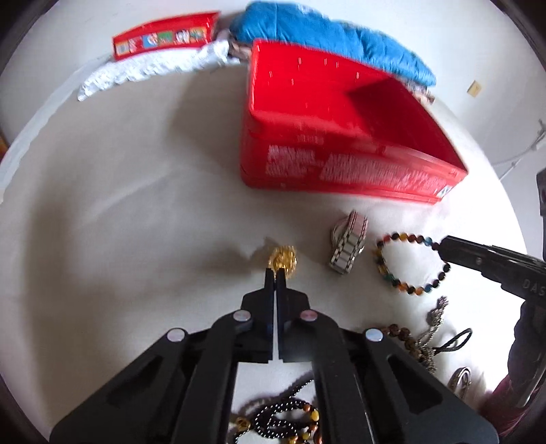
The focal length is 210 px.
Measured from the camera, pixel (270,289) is 10.1cm away.
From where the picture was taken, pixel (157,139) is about 18.1cm away.
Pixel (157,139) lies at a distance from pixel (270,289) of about 18.8cm.
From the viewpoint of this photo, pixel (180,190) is 15.9cm away.
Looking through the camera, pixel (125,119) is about 19.2cm away.
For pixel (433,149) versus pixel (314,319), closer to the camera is pixel (314,319).
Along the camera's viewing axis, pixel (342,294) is 14.3cm out.
